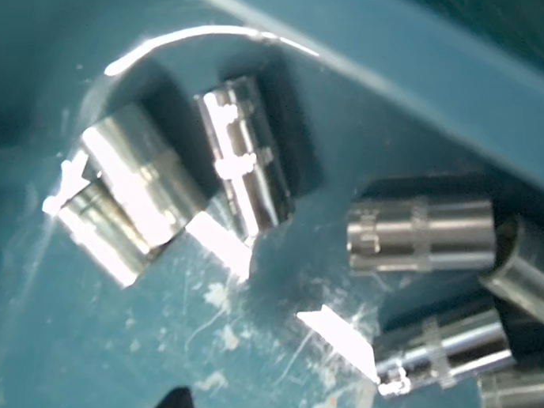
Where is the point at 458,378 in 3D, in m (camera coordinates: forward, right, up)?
(0.103, 0.037, -0.031)

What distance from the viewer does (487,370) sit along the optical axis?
0.101 metres

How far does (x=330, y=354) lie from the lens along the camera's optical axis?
114 millimetres

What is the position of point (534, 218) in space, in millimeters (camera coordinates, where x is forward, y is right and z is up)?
(93, 49, -3)

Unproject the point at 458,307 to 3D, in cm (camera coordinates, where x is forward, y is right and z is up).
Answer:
(10.2, 3.7, -1.9)

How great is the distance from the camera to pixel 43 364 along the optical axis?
132mm

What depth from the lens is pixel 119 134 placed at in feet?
0.335

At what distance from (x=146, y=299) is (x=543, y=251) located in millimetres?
80

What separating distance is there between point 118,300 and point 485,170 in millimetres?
80

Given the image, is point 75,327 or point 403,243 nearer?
point 403,243

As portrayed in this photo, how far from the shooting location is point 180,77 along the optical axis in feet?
0.332

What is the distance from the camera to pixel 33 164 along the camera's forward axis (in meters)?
0.111

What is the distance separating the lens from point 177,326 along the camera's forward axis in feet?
0.396

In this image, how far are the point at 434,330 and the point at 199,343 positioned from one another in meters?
0.050

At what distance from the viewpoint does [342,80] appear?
0.311ft

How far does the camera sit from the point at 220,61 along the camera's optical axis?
99 mm

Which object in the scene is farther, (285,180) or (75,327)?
(75,327)

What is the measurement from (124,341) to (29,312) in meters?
0.021

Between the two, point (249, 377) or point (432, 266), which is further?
point (249, 377)

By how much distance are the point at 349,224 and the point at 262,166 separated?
0.062ft
